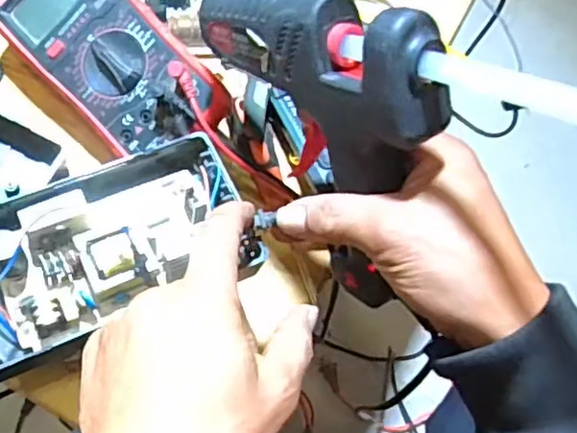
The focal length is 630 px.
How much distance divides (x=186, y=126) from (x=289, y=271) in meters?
0.12

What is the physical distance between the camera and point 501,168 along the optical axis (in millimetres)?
1187

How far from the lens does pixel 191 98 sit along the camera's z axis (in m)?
0.40

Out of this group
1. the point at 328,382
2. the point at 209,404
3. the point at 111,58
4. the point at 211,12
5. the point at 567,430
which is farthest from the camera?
the point at 328,382

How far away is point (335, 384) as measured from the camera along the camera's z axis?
0.97 metres

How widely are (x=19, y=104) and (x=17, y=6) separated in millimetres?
71

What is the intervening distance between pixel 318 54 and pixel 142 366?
0.546 feet

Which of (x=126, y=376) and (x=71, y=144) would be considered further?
(x=71, y=144)

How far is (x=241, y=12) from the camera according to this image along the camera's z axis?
344 mm

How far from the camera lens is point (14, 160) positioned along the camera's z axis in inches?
17.26

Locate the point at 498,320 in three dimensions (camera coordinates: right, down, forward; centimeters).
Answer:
(9.3, 4.7, 29.4)

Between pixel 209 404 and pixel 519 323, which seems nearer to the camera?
pixel 209 404

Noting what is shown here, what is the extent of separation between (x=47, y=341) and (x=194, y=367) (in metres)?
0.12

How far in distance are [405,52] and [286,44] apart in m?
0.07

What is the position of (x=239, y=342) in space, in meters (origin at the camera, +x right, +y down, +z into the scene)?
(-0.021, 0.052, 0.261)

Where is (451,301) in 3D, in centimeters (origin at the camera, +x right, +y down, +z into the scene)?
(7.3, 3.9, 29.6)

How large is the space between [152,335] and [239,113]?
240mm

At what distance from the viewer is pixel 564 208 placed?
46.03 inches

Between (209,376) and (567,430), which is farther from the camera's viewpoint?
(567,430)

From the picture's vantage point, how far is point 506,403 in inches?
12.00

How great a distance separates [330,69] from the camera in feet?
1.02

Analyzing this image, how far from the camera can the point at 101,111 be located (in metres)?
0.43

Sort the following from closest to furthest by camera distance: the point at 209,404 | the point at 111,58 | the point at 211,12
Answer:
the point at 209,404, the point at 211,12, the point at 111,58
